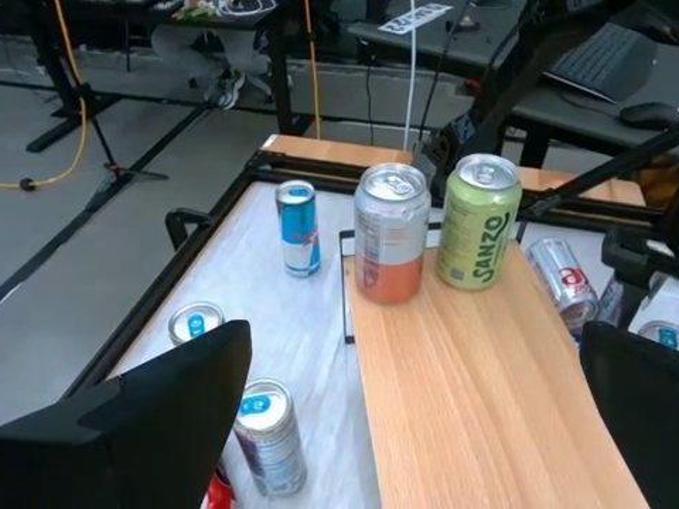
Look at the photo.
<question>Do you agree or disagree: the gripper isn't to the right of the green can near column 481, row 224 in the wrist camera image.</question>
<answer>agree</answer>
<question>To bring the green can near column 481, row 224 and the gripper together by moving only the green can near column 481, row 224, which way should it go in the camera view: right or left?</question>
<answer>left</answer>
